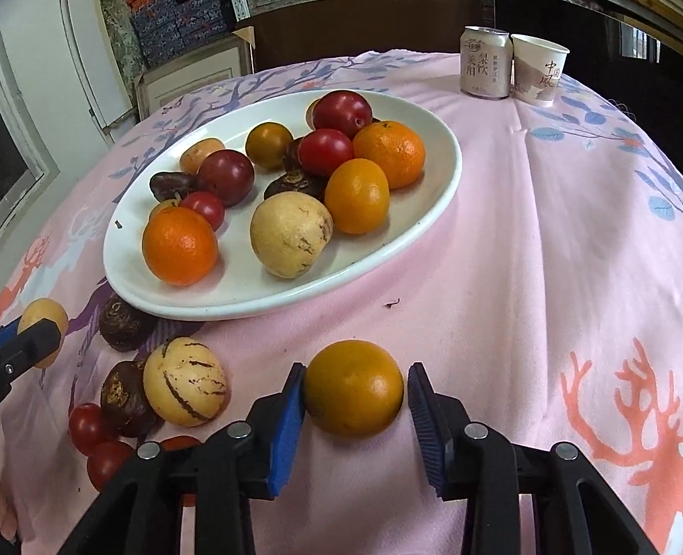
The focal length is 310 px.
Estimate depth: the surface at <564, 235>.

0.154 m

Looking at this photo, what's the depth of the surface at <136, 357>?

0.155 m

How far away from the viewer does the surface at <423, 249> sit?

0.170 m

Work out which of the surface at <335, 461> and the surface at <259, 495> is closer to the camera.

the surface at <259, 495>

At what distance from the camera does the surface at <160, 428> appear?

0.125 m

